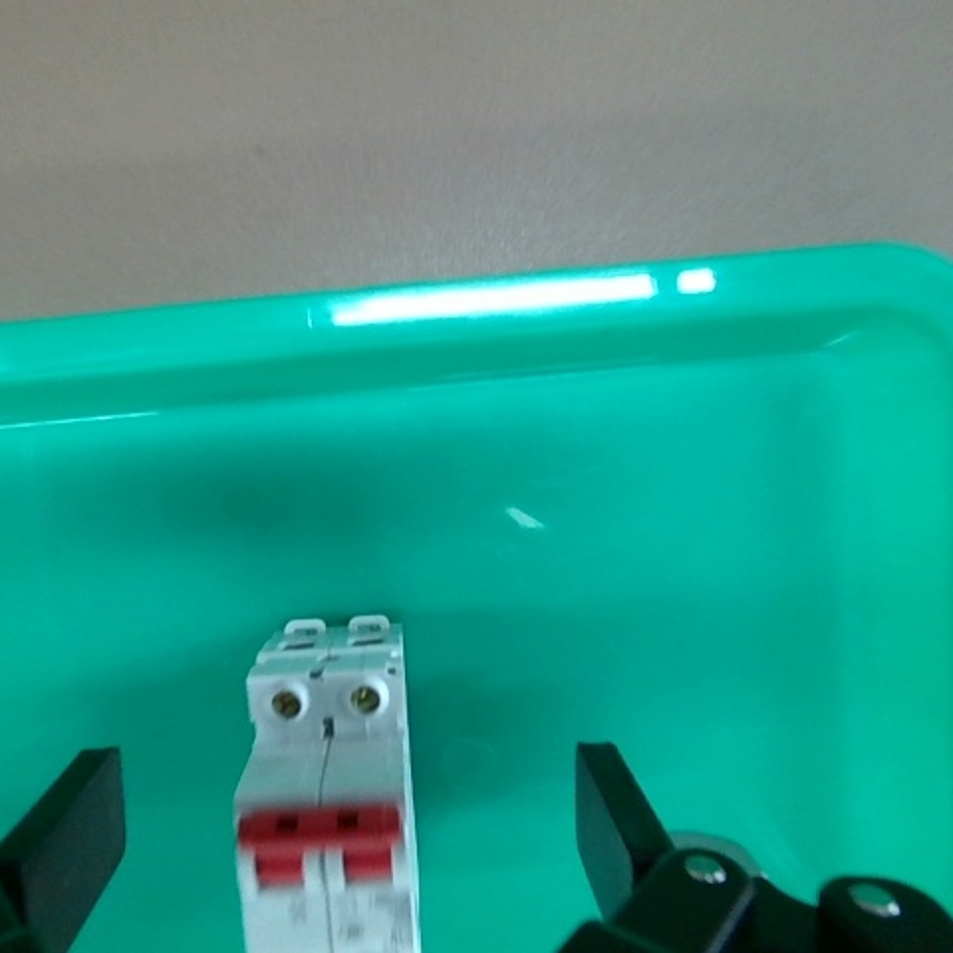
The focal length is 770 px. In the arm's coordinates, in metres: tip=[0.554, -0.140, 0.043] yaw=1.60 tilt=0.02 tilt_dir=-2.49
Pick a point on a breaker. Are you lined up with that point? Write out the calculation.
Breaker: pixel (326, 793)
Going straight down, the gripper lands at: (349, 759)
Gap right in the image ≈ -0.004 m
Gap up in the image ≈ -0.003 m
Image right, in the arm's axes = (cos(yaw), sin(yaw)) = (cos(1.60), sin(1.60)) = (-0.029, 1.000)
Image up, in the arm's axes = (-sin(yaw), cos(yaw)) = (-1.000, -0.029)
Move = gap right * image right + gap up * image up = -0.004 * (-0.029, 1.000) + (-0.003) * (-1.000, -0.029) = (0.003, -0.004) m
Target = tip + move = (0.554, -0.140) + (0.003, -0.004) = (0.557, -0.144) m
Distance to move = sqrt(0.003^2 + (-0.004)^2) = 0.005 m
Lined up (within 0.02 m)? 0.005 < 0.02, so yes
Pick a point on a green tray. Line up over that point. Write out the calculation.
Green tray: pixel (654, 495)
Going straight down, the gripper lands at: (349, 759)
Gap right in the image ≈ 0.080 m
Gap up in the image ≈ 0.049 m
Image right, in the arm's axes = (cos(yaw), sin(yaw)) = (cos(1.60), sin(1.60)) = (-0.029, 1.000)
Image up, in the arm's axes = (-sin(yaw), cos(yaw)) = (-1.000, -0.029)
Move = gap right * image right + gap up * image up = 0.080 * (-0.029, 1.000) + 0.049 * (-1.000, -0.029) = (-0.051, 0.079) m
Target = tip + move = (0.554, -0.140) + (-0.051, 0.079) = (0.503, -0.061) m
Distance to move = sqrt((-0.051)^2 + 0.079^2) = 0.094 m
Already lined up (within 0.02 m)? 0.094 >= 0.02, so no
